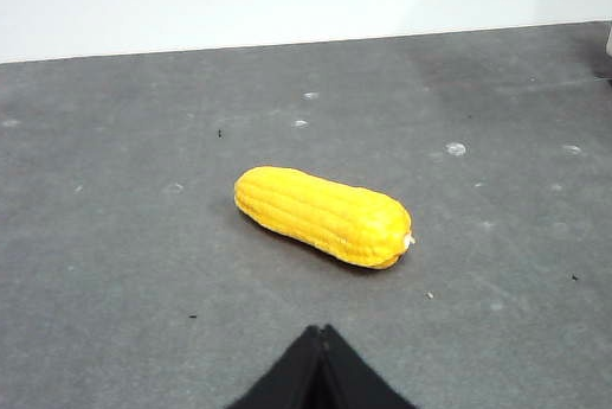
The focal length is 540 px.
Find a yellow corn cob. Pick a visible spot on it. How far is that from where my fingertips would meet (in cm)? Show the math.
Where the fingertips would meet: at (323, 363), depth: about 12.3 cm
Yellow corn cob: at (355, 224), depth: about 30.1 cm
Ahead = object depth - fingertip depth = 30.1 - 12.3 = 17.8 cm
Right of the fingertips: about 2.0 cm
Down from the fingertips: about -3.5 cm
Straight-line distance = sqrt(ahead^2 + right^2 + down^2) = sqrt(17.8^2 + 2.0^2 + (-3.5)^2) = 18.3 cm
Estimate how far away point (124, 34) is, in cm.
69.7
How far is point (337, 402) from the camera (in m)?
0.094
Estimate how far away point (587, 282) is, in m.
0.307
